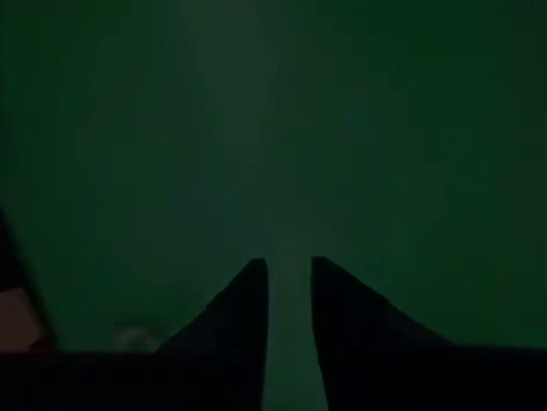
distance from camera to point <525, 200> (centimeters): 31.1
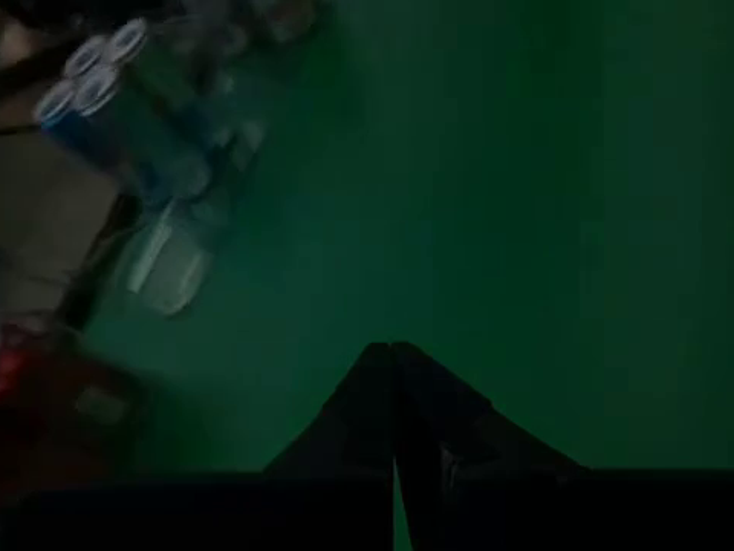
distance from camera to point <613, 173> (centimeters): 33.5
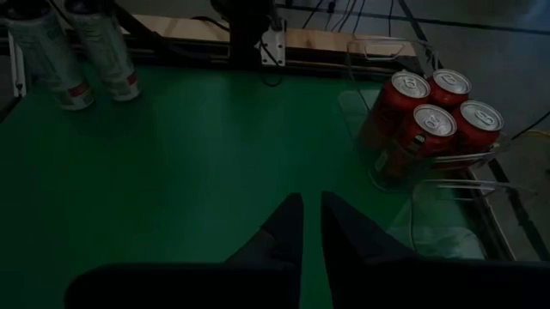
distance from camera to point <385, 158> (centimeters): 40.1
